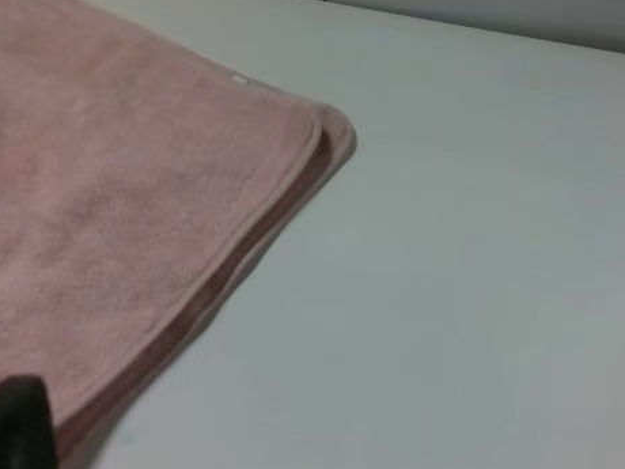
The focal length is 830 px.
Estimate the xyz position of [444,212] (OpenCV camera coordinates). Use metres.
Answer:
(0.085, -0.014, 0.527)

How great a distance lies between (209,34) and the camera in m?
0.63

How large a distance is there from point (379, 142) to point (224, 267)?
15.7 cm

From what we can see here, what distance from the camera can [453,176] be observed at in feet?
1.81

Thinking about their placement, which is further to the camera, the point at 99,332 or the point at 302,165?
the point at 302,165

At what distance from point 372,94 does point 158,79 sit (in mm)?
153

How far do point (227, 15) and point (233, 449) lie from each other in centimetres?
37.1

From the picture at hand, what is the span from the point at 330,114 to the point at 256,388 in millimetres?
224

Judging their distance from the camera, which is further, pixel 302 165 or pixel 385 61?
pixel 385 61

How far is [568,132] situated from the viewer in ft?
1.95

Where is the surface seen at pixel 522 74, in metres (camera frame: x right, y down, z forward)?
(0.163, -0.125, 0.637)

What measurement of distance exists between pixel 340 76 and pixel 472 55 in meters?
0.11

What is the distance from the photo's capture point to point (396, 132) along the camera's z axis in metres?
0.58

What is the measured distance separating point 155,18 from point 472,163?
10.66 inches

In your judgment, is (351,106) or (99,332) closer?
(99,332)

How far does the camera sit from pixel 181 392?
1.394 feet

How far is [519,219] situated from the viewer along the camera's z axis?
0.53 meters

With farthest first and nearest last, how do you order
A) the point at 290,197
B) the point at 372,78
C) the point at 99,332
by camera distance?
1. the point at 372,78
2. the point at 290,197
3. the point at 99,332

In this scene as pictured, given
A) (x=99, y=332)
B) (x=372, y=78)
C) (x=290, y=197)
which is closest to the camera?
(x=99, y=332)

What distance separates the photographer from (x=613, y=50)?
692 mm

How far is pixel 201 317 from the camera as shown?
0.45 meters

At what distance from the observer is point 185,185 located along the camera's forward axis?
0.51 meters

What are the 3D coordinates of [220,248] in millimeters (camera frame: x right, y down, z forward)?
(-52, 8, 475)
